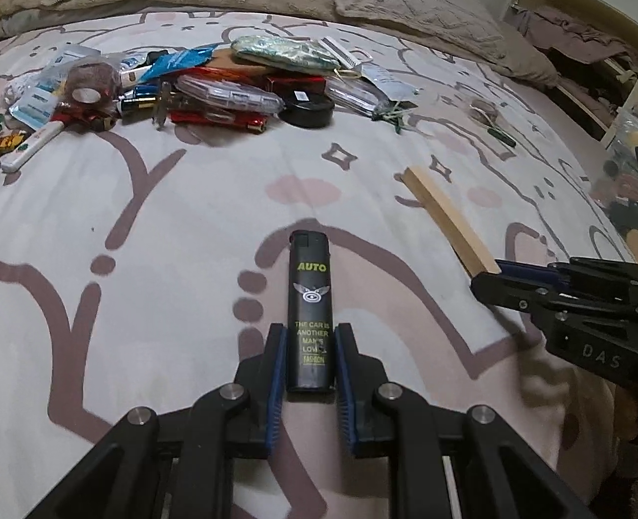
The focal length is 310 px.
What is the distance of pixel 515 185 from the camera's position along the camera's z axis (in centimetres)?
28.2

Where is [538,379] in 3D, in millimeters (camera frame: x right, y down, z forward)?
(133, 72, 138)

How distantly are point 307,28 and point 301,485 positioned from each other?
0.666 metres

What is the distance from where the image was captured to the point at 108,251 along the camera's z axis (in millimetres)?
127

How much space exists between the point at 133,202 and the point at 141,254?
0.040 m

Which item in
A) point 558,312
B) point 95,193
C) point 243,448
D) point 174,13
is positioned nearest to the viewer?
point 243,448

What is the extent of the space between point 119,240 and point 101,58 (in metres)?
0.174

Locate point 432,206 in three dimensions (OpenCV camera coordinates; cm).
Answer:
(7.9, -3.6, 19.8)

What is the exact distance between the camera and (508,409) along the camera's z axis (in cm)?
12.4

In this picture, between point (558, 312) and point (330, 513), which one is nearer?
point (330, 513)

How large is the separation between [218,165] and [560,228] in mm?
344

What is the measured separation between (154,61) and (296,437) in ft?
1.138

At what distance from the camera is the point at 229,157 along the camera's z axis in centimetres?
19.1

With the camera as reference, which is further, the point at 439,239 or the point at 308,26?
the point at 308,26

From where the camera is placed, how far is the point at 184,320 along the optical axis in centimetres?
11.9

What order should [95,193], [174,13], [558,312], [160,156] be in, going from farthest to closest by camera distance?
1. [174,13]
2. [160,156]
3. [95,193]
4. [558,312]

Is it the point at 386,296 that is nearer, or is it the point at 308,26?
the point at 386,296

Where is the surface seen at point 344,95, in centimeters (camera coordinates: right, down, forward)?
(2.8, -17.1, 28.5)

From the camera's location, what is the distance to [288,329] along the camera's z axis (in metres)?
0.123

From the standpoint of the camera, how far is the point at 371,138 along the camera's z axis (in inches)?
9.80

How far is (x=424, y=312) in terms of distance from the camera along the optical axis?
0.149m

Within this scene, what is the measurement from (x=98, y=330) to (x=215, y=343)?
53 mm

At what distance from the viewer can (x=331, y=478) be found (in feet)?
0.305
